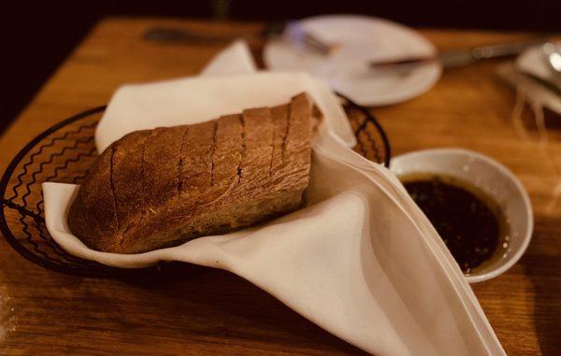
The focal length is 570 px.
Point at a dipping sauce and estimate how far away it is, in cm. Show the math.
Location: (459, 217)
Endpoints: (418, 175), (494, 253)
Apparent size = sqrt((494 - 418)**2 + (253 - 175)**2) = 109 px
Real size ~ 7.2 cm
Distance = focal length * real size / apparent size = 570 * 7.2 / 109 = 37.7 cm
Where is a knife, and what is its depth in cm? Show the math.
Location: (459, 55)
Endpoints: (371, 66), (543, 42)
Apparent size = sqrt((543 - 371)**2 + (66 - 42)**2) = 174 px
Real size ~ 16.3 cm
Distance = focal length * real size / apparent size = 570 * 16.3 / 174 = 53.4 cm
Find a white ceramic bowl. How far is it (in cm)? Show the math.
Location: (490, 186)
Endpoints: (436, 150), (525, 248)
Apparent size = sqrt((525 - 436)**2 + (248 - 150)**2) = 132 px
Real size ~ 9.0 cm
Distance = focal length * real size / apparent size = 570 * 9.0 / 132 = 38.9 cm
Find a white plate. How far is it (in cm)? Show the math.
Location: (357, 58)
Endpoints: (266, 45), (439, 71)
Apparent size = sqrt((439 - 266)**2 + (71 - 45)**2) = 175 px
Real size ~ 16.6 cm
Distance = focal length * real size / apparent size = 570 * 16.6 / 175 = 54.1 cm
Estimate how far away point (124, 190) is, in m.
0.330
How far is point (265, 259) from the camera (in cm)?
31.0
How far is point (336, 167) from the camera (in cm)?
35.3
